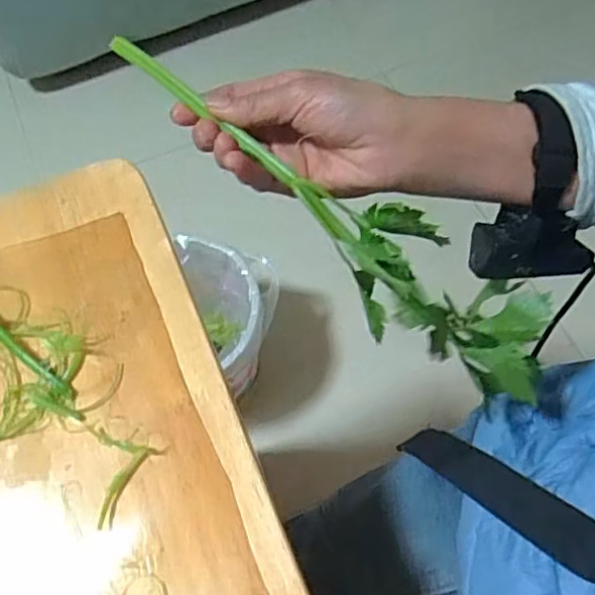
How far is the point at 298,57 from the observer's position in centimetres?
190.0

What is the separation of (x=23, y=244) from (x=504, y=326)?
0.296 metres

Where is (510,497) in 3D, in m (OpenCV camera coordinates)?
(0.132, 0.124, 0.389)

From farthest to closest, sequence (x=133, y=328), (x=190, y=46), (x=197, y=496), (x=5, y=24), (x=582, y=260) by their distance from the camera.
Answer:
(x=190, y=46), (x=5, y=24), (x=582, y=260), (x=133, y=328), (x=197, y=496)

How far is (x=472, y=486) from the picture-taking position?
414 millimetres

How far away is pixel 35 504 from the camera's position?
30.7cm

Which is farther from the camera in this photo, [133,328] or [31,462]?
[133,328]

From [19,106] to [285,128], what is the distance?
4.832 feet

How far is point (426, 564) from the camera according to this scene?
0.425 meters

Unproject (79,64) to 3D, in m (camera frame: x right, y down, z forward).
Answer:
(-0.526, -0.562, 1.511)

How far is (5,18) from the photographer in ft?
4.397

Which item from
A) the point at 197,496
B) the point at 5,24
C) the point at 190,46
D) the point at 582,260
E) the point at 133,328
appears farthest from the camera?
the point at 190,46

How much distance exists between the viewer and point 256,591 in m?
0.283

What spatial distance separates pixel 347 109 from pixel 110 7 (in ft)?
4.242

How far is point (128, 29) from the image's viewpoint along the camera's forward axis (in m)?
1.508

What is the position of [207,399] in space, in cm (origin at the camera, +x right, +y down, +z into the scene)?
(-4.7, 5.4, 32.8)

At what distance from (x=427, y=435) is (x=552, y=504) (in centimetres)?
14.2

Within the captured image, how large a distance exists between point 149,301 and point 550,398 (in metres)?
0.310

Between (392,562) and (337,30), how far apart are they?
5.638ft

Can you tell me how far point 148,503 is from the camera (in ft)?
1.000

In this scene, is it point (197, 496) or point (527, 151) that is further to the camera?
point (527, 151)

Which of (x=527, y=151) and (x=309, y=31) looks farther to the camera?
(x=309, y=31)

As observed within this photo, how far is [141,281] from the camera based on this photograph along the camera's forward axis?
1.180ft
